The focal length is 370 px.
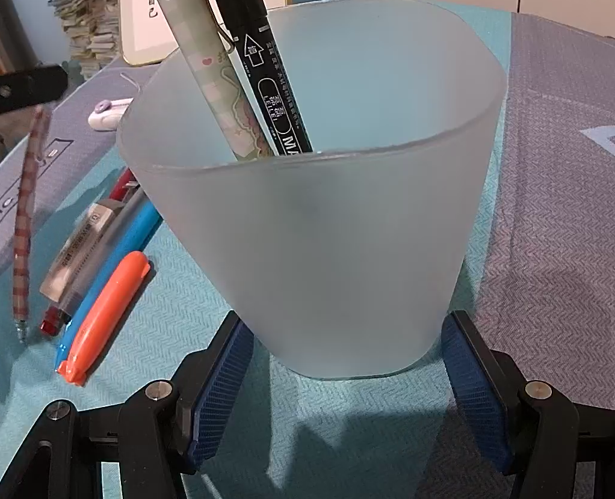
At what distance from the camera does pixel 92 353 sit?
0.133 meters

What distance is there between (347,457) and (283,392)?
0.031 metres

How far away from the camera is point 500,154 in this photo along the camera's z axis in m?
0.163

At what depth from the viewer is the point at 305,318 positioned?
0.085 m

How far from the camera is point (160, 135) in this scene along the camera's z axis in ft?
0.247

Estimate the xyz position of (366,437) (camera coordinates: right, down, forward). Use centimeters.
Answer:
(1.7, 5.9, 10.5)

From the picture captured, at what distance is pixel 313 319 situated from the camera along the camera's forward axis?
8.4 centimetres

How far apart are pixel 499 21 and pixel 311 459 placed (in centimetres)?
36.2

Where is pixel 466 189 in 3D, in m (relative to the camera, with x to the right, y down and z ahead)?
(0.028, -0.010, 0.061)

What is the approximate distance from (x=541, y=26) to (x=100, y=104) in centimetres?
40.0

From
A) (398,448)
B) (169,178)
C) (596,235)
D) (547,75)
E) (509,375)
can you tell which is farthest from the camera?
(547,75)

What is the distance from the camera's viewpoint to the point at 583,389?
94mm

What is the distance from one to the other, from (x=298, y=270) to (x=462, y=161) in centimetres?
3.5

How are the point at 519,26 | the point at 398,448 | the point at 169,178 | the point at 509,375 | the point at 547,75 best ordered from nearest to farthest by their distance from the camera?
1. the point at 169,178
2. the point at 509,375
3. the point at 398,448
4. the point at 547,75
5. the point at 519,26

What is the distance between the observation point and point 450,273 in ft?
0.270

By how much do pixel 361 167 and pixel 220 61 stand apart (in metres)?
0.051

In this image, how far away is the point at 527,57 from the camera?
0.217 metres

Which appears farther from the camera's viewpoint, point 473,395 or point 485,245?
point 485,245

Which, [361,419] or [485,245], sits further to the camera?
[485,245]

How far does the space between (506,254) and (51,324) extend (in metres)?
0.207

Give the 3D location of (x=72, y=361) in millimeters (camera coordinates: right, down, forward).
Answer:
(-99, 48, 128)

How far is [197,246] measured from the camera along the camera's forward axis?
71 millimetres
